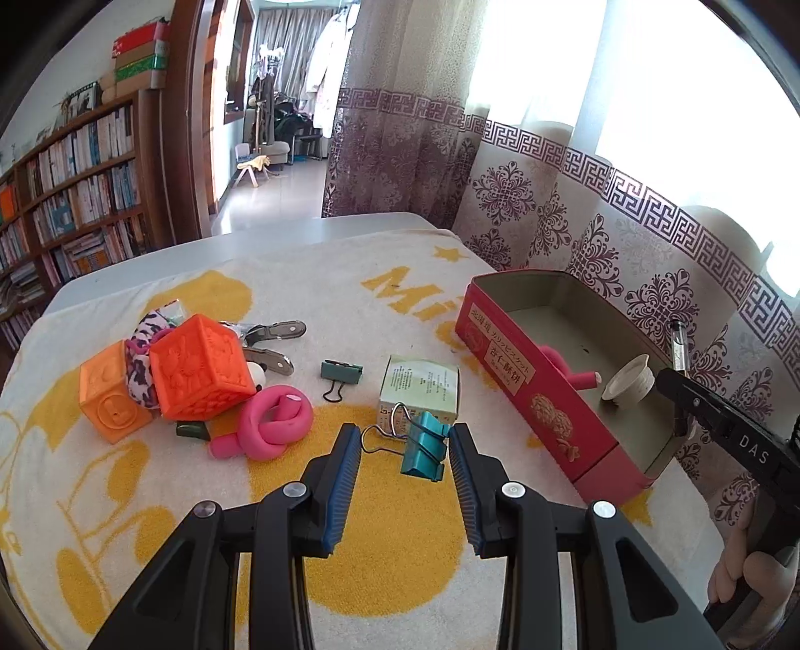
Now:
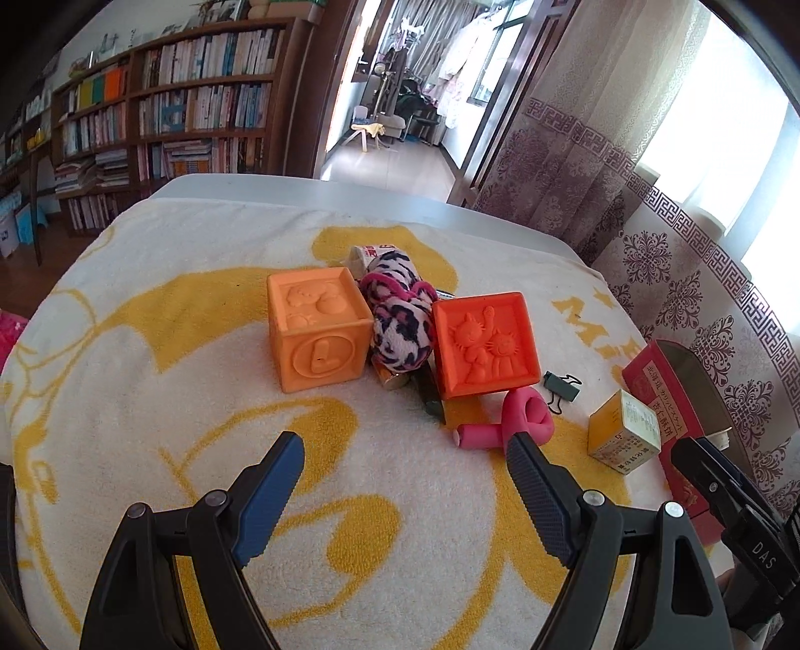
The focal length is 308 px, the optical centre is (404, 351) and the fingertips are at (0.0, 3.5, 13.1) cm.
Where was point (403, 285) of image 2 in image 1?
[141, 342]
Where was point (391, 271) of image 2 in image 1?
[137, 333]
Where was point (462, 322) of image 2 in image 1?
[166, 357]
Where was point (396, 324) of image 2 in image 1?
[135, 374]
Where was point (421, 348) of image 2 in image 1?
[149, 387]
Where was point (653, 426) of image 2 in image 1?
[446, 384]
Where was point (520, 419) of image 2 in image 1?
[246, 424]
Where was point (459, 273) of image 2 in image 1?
[255, 295]
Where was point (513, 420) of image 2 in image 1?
[243, 427]
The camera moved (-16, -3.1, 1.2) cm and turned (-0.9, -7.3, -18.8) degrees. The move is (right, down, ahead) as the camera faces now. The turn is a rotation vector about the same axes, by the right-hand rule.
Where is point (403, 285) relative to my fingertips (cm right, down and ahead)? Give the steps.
In image 1: (141, 342)
Lens distortion: too large to triangulate
Depth by eye ~ 18.0 cm
Right of the camera = (x - centre x) * depth / focal length = (403 - 404) * 18.0 / 308 = -0.1 cm
Down from the camera = (y - centre y) * depth / focal length = (285 - 351) * 18.0 / 308 = -3.9 cm
From the fingertips = (right, down, depth) - fingertips = (-0.1, -3.9, 18.0) - (0.0, 3.5, 13.1) = (-0.1, -7.4, 4.9) cm
Between the fingers? no
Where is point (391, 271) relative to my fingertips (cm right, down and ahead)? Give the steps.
In image 1: (137, 333)
Lens distortion: too large to triangulate
Depth by eye ~ 18.2 cm
Right of the camera ~ -0.8 cm
Down from the camera ~ -4.9 cm
From the fingertips = (right, down, depth) - fingertips = (-0.8, -4.9, 18.2) - (0.0, 3.5, 13.1) = (-0.8, -8.4, 5.1) cm
Between the fingers? no
